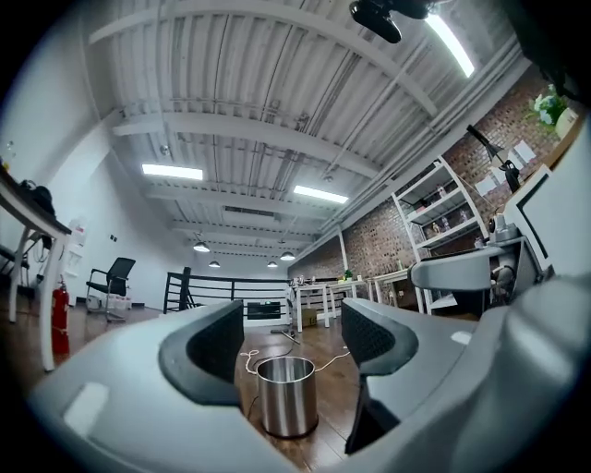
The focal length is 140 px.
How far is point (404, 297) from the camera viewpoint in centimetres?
208.7

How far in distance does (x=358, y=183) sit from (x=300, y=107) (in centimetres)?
214.2

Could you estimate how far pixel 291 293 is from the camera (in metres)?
2.26

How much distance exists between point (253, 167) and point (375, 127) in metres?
2.39

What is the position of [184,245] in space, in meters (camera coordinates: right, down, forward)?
(-4.521, 0.521, 4.841)

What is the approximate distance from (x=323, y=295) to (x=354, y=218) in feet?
7.73

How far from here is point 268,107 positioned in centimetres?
159.0

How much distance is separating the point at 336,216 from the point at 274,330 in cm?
319.6

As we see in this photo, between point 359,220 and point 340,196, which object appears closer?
point 340,196

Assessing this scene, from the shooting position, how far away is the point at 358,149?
2273mm

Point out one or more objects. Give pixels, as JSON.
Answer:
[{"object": "wastebasket", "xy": [286, 395]}]

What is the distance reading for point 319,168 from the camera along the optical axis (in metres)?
2.69

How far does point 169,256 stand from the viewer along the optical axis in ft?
12.34

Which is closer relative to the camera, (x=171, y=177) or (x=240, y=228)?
(x=171, y=177)

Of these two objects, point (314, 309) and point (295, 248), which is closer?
point (314, 309)

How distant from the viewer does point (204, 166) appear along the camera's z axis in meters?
2.37

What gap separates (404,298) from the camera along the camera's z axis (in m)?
2.08

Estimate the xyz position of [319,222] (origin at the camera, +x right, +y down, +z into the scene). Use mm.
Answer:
(841, -357, 4663)
